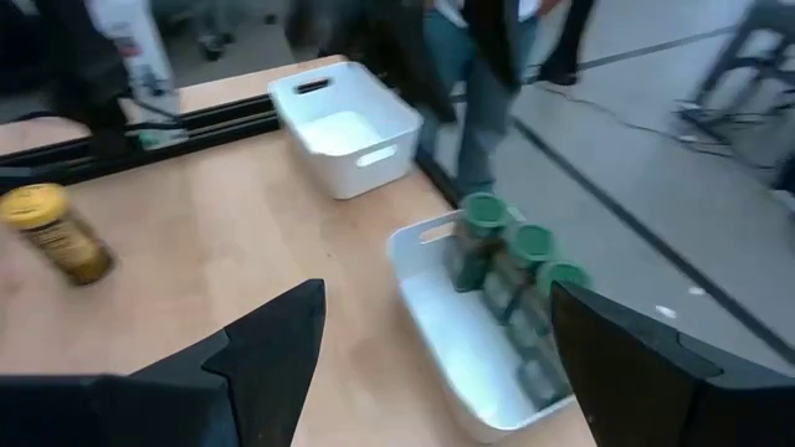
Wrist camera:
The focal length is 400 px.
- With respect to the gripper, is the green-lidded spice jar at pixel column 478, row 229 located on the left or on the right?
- Right.
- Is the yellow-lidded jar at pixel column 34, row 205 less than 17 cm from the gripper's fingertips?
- No.
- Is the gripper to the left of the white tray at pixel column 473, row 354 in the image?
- Yes.
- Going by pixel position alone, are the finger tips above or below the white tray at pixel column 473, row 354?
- Above.
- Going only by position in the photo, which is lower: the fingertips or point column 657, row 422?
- Point column 657, row 422.
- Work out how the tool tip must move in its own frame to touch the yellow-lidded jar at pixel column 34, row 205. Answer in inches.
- Left 13.4 in / down 2.1 in / forward 9.7 in.
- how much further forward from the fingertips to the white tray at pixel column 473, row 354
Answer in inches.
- 8.9 in.
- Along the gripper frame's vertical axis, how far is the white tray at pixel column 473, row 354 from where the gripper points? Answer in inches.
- Down 7.8 in.
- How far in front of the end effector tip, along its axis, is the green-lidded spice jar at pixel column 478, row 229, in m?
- 0.240 m.
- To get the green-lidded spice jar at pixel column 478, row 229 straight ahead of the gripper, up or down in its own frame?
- Down.
